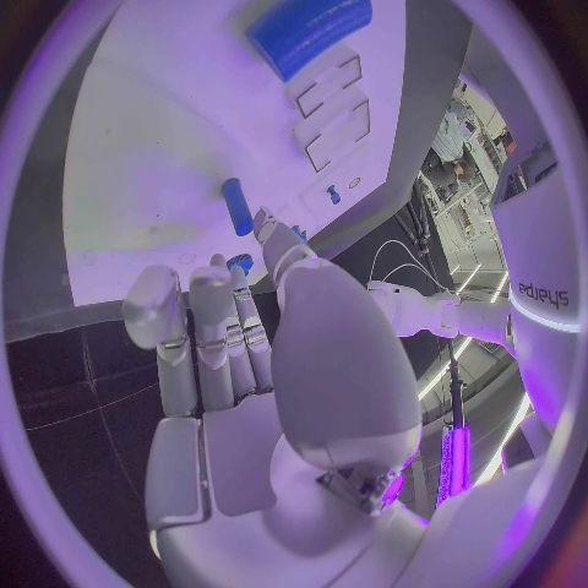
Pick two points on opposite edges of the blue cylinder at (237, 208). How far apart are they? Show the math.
Actual size ≈ 4.5 cm
Opposite edges: (228, 180), (247, 235)
Size in the image = sqrt((247 - 228)^2 + (235 - 180)^2) = 58 px
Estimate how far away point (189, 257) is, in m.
0.196
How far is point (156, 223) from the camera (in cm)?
11.9
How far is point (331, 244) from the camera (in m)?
0.506
